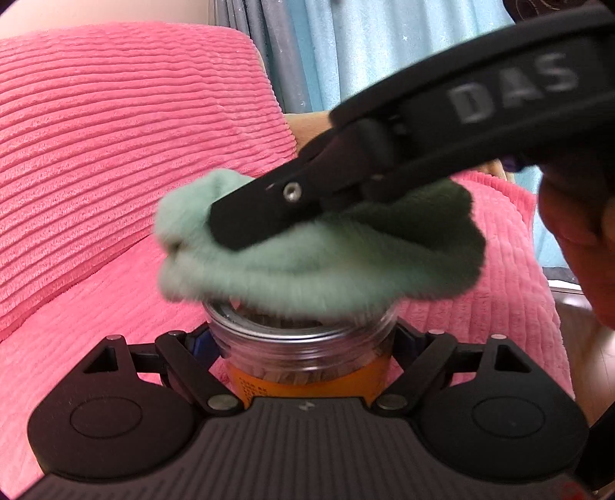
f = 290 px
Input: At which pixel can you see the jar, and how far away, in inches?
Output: x=308, y=362, 3.6 in
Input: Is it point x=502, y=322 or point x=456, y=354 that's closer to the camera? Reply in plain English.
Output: Point x=456, y=354, it seems.
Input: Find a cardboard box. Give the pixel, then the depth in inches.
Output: I don't see the cardboard box anywhere in the frame.
